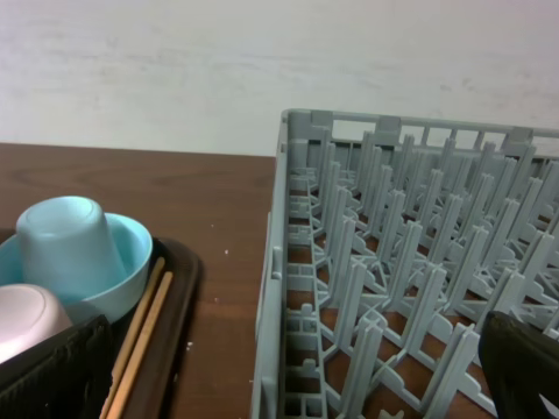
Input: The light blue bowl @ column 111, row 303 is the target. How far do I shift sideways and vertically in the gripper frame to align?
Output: left by 12.8 cm; down by 10.4 cm
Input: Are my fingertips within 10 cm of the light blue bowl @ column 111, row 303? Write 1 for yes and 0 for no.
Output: 0
